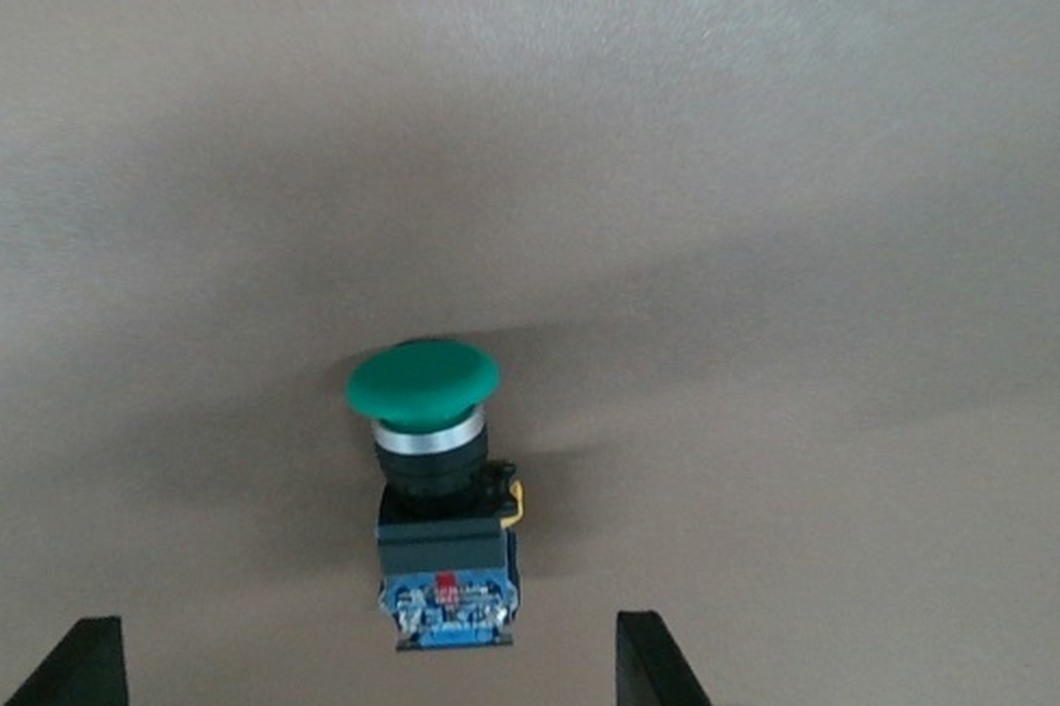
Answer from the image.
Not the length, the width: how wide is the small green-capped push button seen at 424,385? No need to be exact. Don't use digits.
Four centimetres.
